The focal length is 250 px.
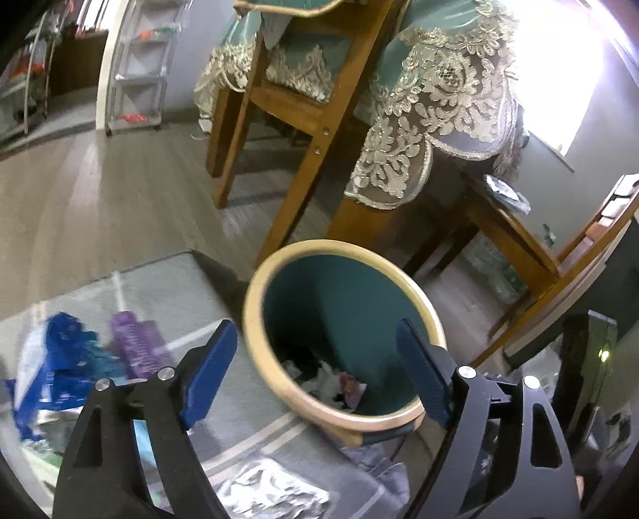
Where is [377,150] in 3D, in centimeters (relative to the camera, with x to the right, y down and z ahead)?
(9.0, -16.6, 33.3)

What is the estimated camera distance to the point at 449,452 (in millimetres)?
40

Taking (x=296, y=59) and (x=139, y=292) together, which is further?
(x=296, y=59)

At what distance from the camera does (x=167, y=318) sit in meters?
0.216

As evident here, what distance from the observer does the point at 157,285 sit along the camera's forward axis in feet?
0.774

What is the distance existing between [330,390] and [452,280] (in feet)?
2.620

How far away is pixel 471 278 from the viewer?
1046mm

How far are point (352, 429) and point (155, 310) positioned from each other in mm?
225

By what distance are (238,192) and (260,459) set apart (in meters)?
0.846

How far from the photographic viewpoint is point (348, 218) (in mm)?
428

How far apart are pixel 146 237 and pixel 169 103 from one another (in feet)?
3.507

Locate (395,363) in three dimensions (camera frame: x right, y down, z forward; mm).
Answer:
(125, 161, 351)

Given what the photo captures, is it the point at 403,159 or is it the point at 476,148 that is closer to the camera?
the point at 476,148

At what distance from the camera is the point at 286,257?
11.84 inches

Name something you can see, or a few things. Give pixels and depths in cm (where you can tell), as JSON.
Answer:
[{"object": "wooden dining chair", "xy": [287, 109], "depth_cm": 42.9}, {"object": "grey striped rug", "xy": [167, 287], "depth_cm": 24.0}, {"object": "silver foil packet", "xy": [275, 490]}, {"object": "purple wrapper", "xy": [135, 347], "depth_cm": 15.9}, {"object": "blue wrapper", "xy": [60, 359]}, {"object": "teal lace-trimmed tablecloth", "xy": [435, 112]}]

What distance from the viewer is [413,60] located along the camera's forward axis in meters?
0.231

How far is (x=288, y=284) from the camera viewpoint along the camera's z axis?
13.25 inches

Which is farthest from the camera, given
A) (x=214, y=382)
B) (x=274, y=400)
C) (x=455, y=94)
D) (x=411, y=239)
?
(x=411, y=239)
